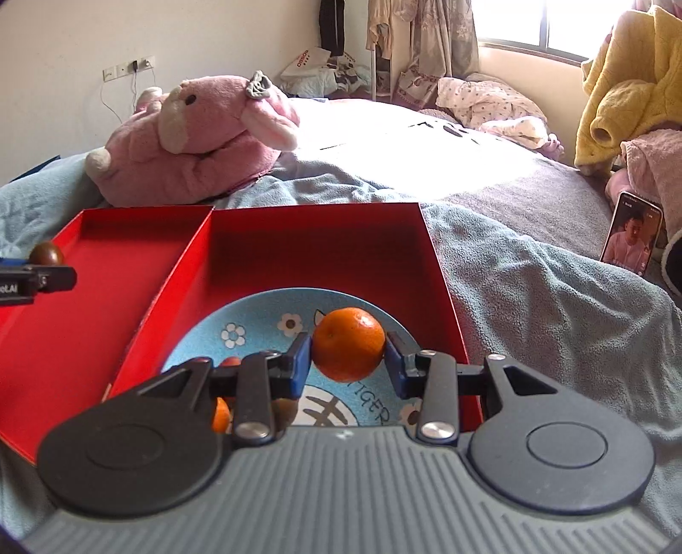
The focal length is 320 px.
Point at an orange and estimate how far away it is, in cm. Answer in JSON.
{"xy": [349, 339], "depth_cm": 13.0}
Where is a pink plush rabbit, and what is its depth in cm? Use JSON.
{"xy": [195, 143], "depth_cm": 43.7}
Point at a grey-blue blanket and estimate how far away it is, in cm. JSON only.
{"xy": [576, 318], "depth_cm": 23.5}
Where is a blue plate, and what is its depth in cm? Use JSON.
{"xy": [264, 320], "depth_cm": 26.9}
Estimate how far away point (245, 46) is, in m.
1.74
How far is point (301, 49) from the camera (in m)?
2.01
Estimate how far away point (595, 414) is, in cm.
5.0
